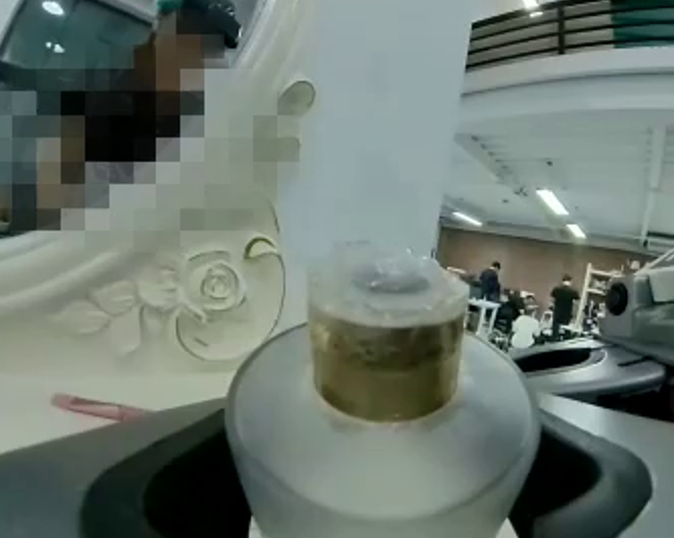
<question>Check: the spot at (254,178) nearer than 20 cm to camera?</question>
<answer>No</answer>
